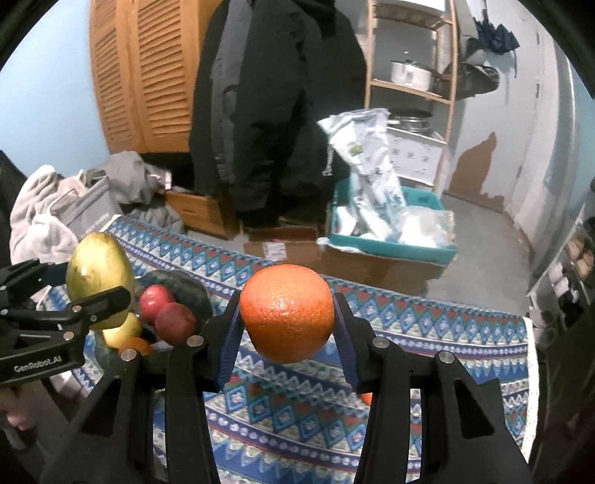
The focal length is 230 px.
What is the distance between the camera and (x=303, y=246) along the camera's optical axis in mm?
796

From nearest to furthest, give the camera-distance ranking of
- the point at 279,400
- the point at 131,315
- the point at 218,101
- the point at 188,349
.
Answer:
the point at 188,349 < the point at 279,400 < the point at 131,315 < the point at 218,101

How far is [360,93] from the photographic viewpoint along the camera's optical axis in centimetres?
60.3

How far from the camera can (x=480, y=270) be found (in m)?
0.865

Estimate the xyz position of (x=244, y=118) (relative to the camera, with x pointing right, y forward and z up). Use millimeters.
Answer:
(-109, 509, 305)

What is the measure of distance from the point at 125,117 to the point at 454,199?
2.090 metres

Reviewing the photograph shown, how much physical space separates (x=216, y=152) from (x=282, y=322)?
0.660 m

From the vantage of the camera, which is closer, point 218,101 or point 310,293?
point 310,293

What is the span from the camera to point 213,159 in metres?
0.660

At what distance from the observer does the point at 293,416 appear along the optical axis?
9.64 inches

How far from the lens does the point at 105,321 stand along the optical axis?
0.125m

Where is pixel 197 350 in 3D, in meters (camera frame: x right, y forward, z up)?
(-0.031, 0.068, -0.038)

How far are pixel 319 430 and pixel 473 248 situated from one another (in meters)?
1.278

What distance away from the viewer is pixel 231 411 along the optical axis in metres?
0.235

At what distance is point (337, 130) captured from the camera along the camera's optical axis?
48.4cm

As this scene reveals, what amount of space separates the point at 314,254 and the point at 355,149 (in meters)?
0.407

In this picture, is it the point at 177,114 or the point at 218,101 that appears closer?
the point at 218,101
